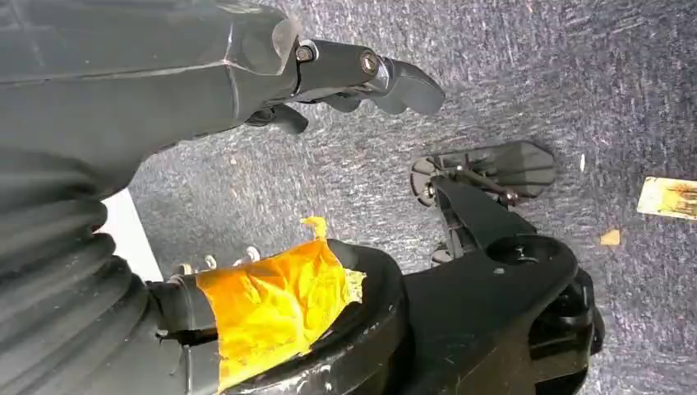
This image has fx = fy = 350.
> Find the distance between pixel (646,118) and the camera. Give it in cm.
approximately 51.1 centimeters
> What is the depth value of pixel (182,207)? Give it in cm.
approximately 116.4 centimeters
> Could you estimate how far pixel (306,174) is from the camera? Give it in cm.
approximately 85.9 centimeters
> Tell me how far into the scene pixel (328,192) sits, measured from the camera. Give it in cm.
approximately 84.3 centimeters
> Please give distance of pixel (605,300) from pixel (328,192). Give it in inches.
approximately 23.2 inches
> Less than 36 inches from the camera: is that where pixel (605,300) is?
yep
